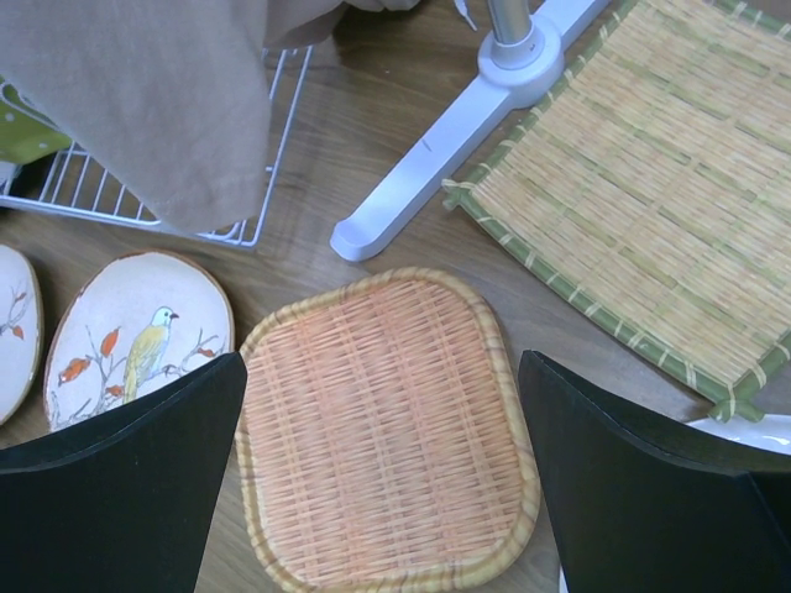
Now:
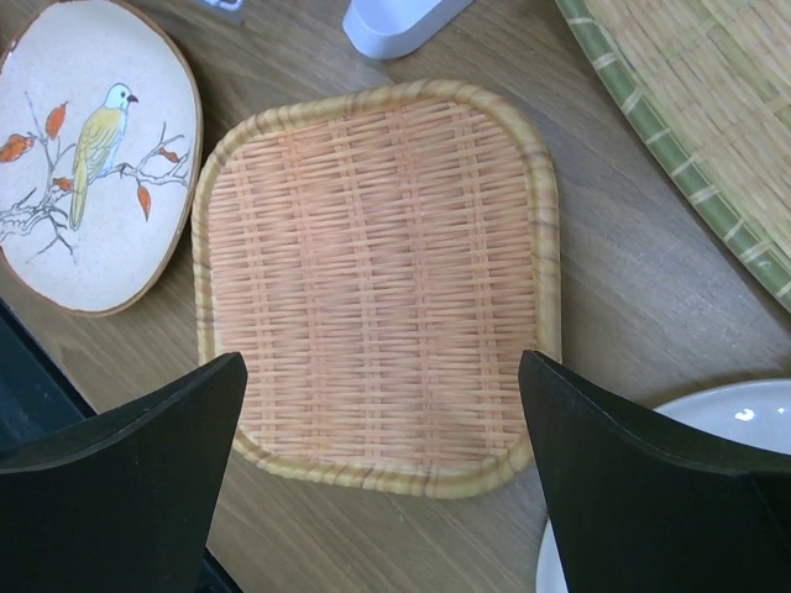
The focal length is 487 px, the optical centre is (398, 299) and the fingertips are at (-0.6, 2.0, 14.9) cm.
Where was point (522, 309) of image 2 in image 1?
[494, 414]
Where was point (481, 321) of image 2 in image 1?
[467, 430]
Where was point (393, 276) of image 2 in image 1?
[394, 410]
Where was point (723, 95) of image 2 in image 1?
[584, 247]
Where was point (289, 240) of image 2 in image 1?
[309, 399]
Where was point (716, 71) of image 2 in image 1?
[575, 234]
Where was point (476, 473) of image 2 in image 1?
[491, 556]
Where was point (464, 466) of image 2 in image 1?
[480, 552]
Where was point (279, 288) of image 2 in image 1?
[306, 439]
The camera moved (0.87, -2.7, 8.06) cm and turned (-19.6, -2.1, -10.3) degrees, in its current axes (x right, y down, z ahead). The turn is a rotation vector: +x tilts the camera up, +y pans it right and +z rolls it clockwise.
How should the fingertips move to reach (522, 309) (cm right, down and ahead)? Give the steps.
Match in image 1: (494, 414)
Lens distortion: small
Without the rotation = (494, 414) rotated by (19.6, 2.1, 10.3) degrees = (503, 263)
Parallax in y = 263 - 309 = -46 px
Pixels from centre = 263 - 299 = -36 px
Depth = (focal length × move down - pixels from centre × move ahead) / parallax = (487 × (-2.7) - (-36) × 8.06) / (-46) = (-1314.9 - (-290.16)) / (-46) = -1024.74 / (-46) = 22.3 cm
Right of the camera = (x - centre x) × depth / focal length = (522 - 398) × 22.3 / 487 = 5.7 cm
Down from the camera = (y - centre y) × depth / focal length = (309 - 299) × 22.3 / 487 = 0.5 cm
Offset = (right, down, depth) - fingertips = (5.7, 0.5, 22.3) - (-0.6, 2.0, 14.9) = (6.3, -1.5, 7.4) cm
If I closed now, would that point be between the fingertips? no
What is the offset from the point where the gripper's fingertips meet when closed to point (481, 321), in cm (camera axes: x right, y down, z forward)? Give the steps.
Match in image 1: (467, 430)
Lens distortion: small
Without the rotation = (467, 430) rotated by (19.6, 2.1, 10.3) degrees = (474, 273)
Parallax in y = 273 - 321 = -48 px
Pixels from centre = 273 - 299 = -26 px
Depth = (focal length × move down - pixels from centre × move ahead) / parallax = (487 × (-2.7) - (-26) × 8.06) / (-48) = (-1314.9 - (-209.56)) / (-48) = -1105.34 / (-48) = 23.0 cm
Right of the camera = (x - centre x) × depth / focal length = (481 - 398) × 23.0 / 487 = 3.9 cm
Down from the camera = (y - centre y) × depth / focal length = (321 - 299) × 23.0 / 487 = 1.0 cm
Offset = (right, down, depth) - fingertips = (3.9, 1.0, 23.0) - (-0.6, 2.0, 14.9) = (4.5, -1.0, 8.1) cm
If I closed now, would that point be between the fingertips? no
